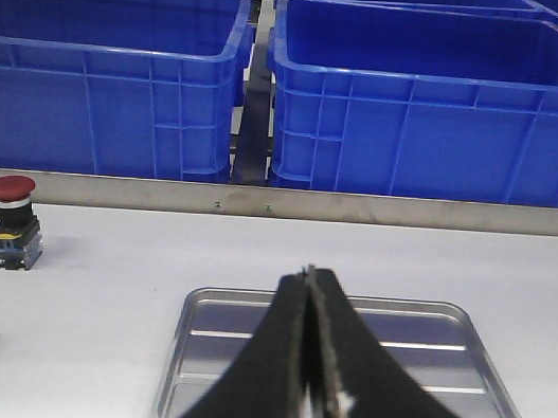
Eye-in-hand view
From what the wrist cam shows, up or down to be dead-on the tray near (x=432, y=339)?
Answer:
The answer is down.
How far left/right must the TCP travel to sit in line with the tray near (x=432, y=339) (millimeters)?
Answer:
It comes to 104 mm right.
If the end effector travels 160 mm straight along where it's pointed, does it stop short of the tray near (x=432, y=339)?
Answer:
Yes
